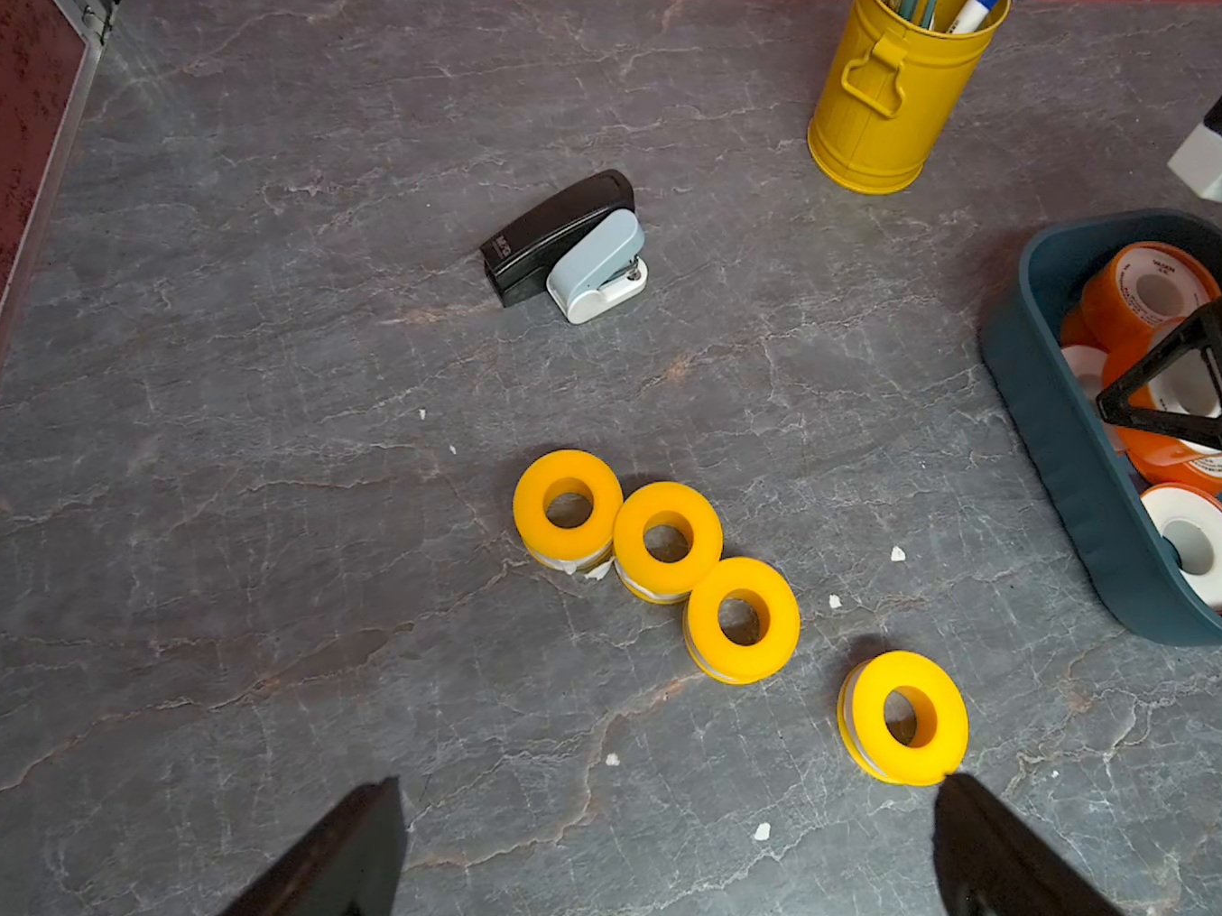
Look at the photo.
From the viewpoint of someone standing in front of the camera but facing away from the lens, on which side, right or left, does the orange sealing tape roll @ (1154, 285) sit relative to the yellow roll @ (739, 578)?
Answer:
Right
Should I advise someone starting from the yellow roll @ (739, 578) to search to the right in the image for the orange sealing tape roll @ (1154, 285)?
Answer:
Yes
